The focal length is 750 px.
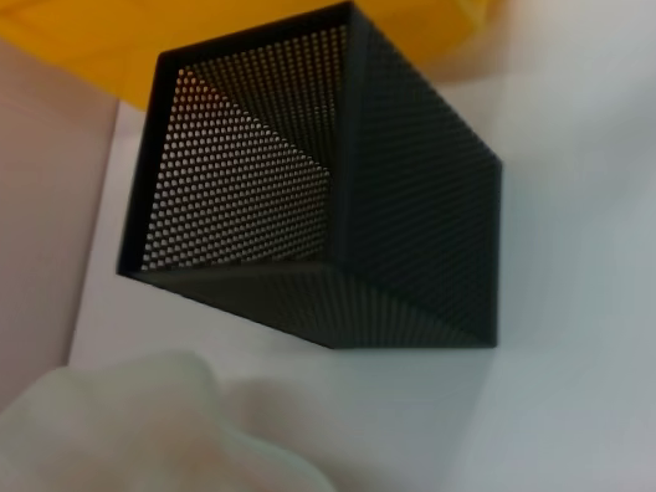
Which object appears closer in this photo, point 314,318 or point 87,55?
point 314,318

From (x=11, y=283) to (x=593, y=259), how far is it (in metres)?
0.259

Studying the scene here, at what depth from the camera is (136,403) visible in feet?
0.937

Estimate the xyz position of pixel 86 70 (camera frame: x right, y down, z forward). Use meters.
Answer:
(-0.112, -0.082, 0.356)

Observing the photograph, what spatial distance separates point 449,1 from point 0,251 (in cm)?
23.2

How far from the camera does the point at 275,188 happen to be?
271mm

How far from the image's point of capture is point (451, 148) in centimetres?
24.0

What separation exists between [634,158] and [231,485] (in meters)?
0.188

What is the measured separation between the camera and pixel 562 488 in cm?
23.4

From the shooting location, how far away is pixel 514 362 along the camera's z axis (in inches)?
10.01

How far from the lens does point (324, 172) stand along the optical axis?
0.977 feet

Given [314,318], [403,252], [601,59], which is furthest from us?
[601,59]

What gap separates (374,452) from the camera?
10.73 inches

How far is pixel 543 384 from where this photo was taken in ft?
0.810

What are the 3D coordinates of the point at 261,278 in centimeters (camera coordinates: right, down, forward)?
(-1.7, 0.8, 19.5)

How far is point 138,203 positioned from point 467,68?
0.497 feet

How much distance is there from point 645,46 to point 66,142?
10.92 inches

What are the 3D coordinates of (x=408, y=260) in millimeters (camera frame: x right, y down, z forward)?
(22, 4, 208)

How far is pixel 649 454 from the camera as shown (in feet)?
0.732

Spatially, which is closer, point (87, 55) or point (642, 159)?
point (642, 159)

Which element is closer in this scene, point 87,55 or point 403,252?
point 403,252

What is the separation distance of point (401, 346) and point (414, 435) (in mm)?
31

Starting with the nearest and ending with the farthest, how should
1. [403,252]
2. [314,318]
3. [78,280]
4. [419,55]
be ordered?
[403,252] → [314,318] → [419,55] → [78,280]
